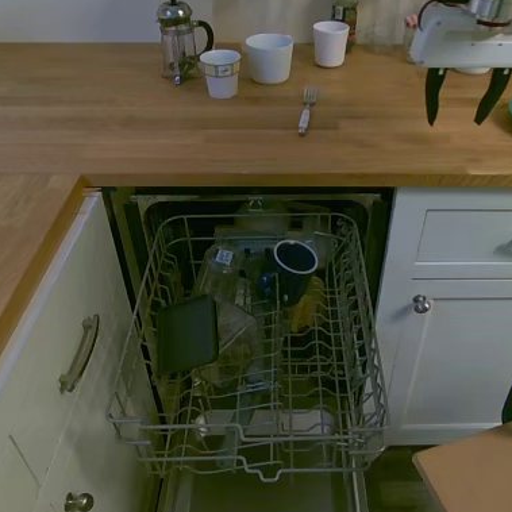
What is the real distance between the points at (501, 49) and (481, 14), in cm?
7.8
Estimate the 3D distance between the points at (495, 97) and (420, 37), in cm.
17.3
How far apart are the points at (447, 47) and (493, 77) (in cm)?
11.2
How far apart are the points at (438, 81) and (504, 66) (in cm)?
10.3
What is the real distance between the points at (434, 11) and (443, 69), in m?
0.087
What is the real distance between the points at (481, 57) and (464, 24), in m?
0.062
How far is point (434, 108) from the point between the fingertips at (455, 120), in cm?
5.8
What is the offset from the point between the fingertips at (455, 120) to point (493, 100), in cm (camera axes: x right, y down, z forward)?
5.1, -2.7, -2.4
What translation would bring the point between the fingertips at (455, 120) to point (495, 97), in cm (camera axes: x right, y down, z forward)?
5.2, -3.0, -2.7
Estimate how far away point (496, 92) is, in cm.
82.1
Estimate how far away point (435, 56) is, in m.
0.756
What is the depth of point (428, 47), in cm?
74.7
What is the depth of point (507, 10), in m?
0.705
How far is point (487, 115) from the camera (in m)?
0.845
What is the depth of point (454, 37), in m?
0.746
